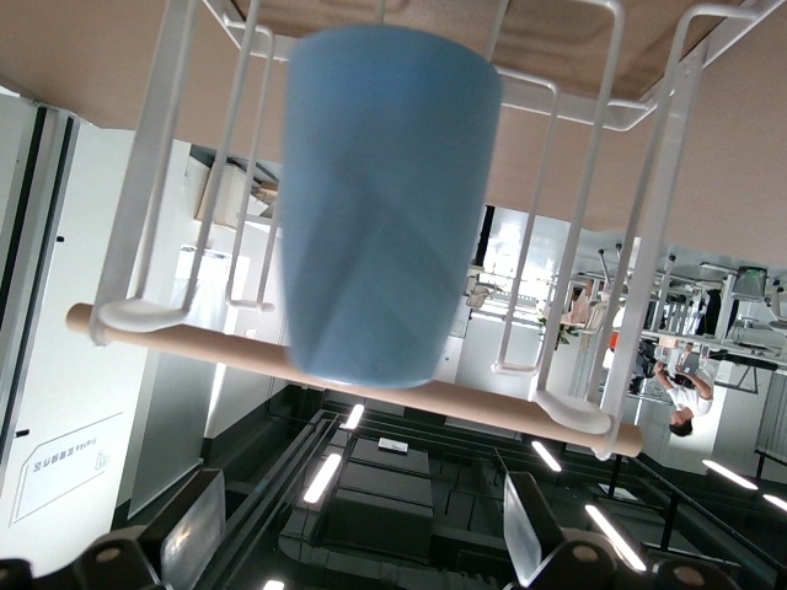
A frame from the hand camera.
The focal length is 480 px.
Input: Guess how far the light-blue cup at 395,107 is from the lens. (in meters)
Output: 0.128 meters
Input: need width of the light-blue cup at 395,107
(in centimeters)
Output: 6.5 centimeters
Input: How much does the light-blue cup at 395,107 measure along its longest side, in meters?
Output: 0.101 meters
